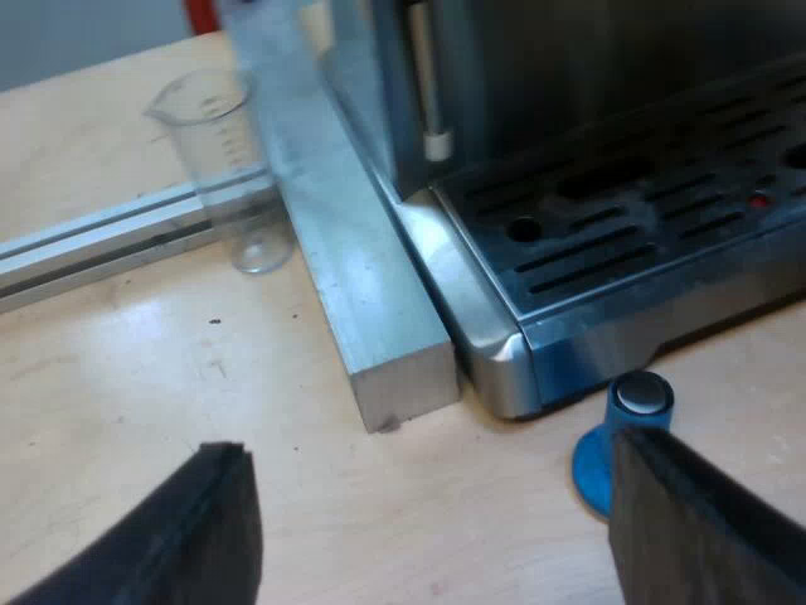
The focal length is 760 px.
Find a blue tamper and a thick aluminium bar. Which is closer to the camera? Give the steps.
Blue tamper: at (592, 469), depth ~ 34.6 cm
Thick aluminium bar: at (346, 240), depth ~ 41.3 cm
Compare the depths: 34.6 < 41.3
Closer to the camera: blue tamper
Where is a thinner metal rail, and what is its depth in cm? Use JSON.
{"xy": [113, 240], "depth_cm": 48.1}
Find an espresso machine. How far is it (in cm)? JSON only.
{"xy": [605, 139], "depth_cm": 43.1}
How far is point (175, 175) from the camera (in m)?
0.556
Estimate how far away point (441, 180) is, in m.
0.422
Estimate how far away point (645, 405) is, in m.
0.301
